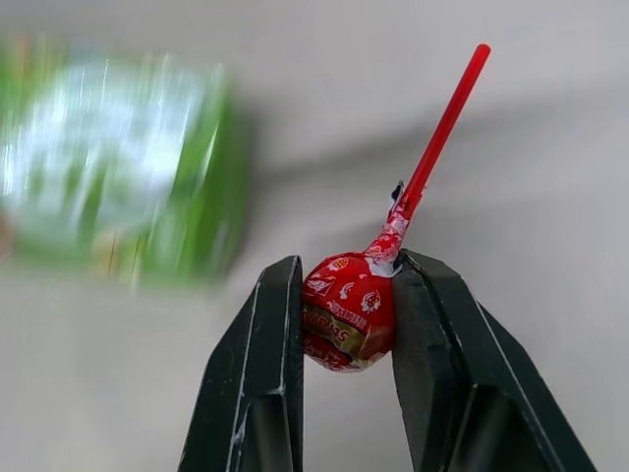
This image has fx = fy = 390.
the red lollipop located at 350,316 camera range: 3.2 inches
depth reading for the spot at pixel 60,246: 4.1 inches
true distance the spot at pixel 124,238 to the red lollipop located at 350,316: 2.6 inches
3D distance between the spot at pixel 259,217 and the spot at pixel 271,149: 1.0 inches
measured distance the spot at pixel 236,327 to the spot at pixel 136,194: 2.3 inches
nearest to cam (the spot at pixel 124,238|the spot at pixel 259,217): the spot at pixel 124,238
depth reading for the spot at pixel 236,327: 2.8 inches
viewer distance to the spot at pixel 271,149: 5.7 inches
